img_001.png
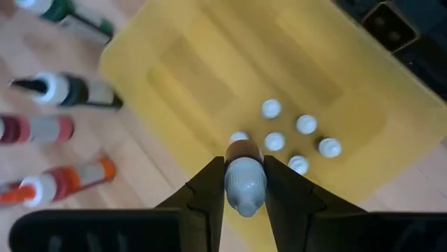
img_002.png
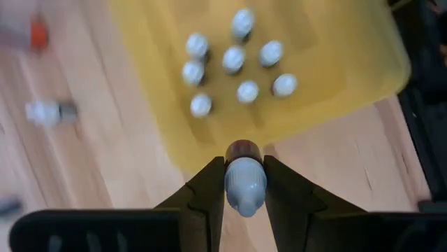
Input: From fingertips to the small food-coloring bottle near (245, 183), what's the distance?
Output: 2.8 centimetres
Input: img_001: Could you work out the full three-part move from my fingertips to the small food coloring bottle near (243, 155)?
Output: left 0.3 centimetres; up 1.3 centimetres; back 1.2 centimetres
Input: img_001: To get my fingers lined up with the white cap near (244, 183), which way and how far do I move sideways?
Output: left 0.3 centimetres
